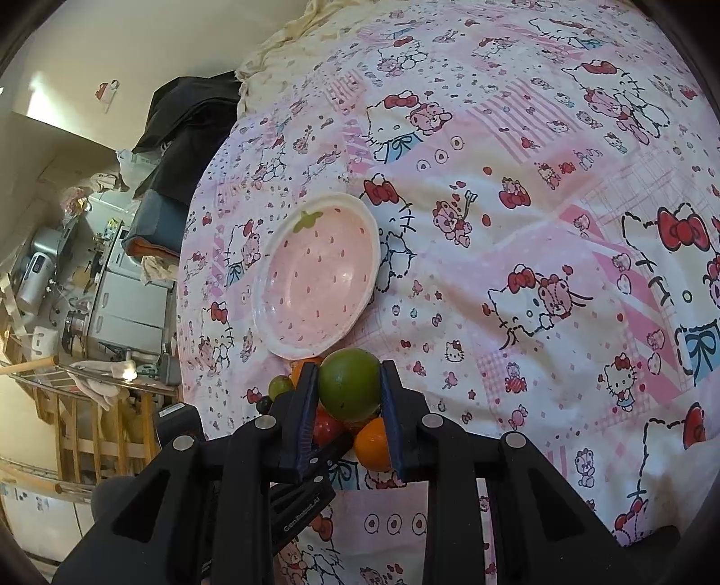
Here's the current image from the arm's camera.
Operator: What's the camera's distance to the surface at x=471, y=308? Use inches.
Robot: 7.5
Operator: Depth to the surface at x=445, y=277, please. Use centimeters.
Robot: 20.8
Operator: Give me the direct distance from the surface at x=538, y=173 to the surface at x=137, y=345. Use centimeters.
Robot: 279.0
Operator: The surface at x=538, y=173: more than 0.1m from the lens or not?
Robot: yep
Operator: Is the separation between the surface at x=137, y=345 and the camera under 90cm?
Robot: nope
